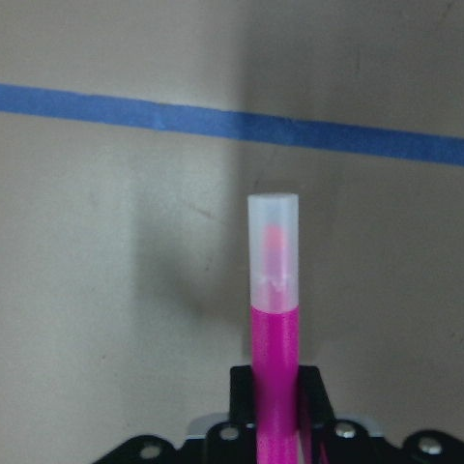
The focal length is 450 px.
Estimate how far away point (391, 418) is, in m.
0.192
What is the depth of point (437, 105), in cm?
16.5
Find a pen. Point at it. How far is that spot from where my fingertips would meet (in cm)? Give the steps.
Where the fingertips would meet: pixel (274, 394), depth ≈ 16.0 cm
Pen: pixel (272, 212), depth ≈ 13.9 cm
Forward = object depth − fingertip depth = 13.9 − 16.0 = -2.1 cm
Right of the fingertips ≈ -0.2 cm
Down from the fingertips ≈ -6.4 cm
Straight-line distance = √(forward² + right² + down²) = √((-2.1)² + (-0.2)² + (-6.4)²) = 6.7 cm
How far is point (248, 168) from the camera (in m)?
0.169
